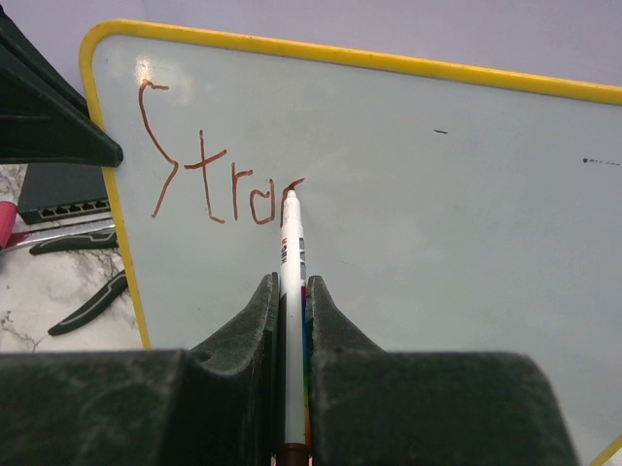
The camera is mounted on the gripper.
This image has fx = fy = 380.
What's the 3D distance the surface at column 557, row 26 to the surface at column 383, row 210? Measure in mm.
About 417 mm
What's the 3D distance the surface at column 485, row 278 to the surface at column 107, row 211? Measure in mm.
About 435 mm
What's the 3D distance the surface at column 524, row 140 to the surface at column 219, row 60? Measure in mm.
About 141 mm
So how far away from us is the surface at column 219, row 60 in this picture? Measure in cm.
About 17.1 cm
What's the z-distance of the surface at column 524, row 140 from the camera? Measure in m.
About 0.168 m
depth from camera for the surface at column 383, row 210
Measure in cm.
About 19.9 cm
